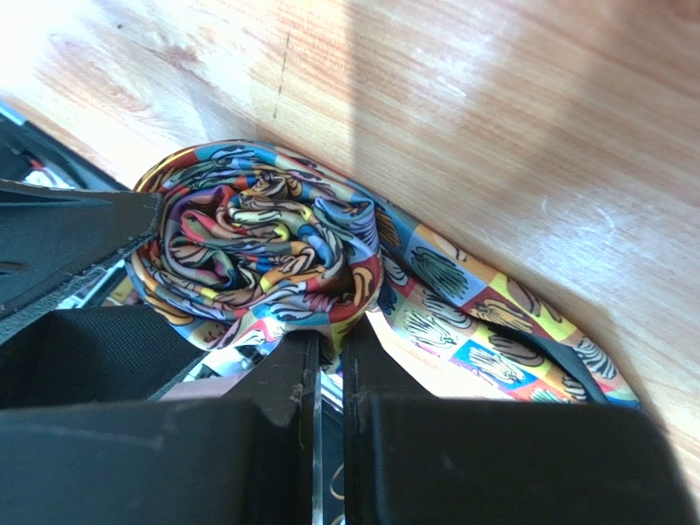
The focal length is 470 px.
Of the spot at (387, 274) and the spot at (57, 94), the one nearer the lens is the spot at (387, 274).
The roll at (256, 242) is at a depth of 0.123 metres.
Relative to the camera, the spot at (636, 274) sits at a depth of 0.084 metres.
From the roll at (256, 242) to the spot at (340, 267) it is 0.023 metres.
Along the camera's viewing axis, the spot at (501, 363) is 0.138 metres out.
